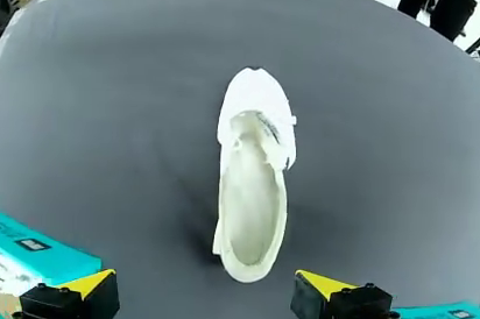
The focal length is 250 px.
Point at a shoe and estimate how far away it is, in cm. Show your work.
Pixel: (253, 182)
Endpoints: (220, 174), (285, 177)
Span in the image = √((285 - 220)² + (177 - 174)²) = 65 px
Actual span ≈ 7.0 cm
Depth = focal length × actual span / span in the image = 250 × 7.0 / 65 = 26.9 cm
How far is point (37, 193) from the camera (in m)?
0.413
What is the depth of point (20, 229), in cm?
37.5
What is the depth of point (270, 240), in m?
0.266
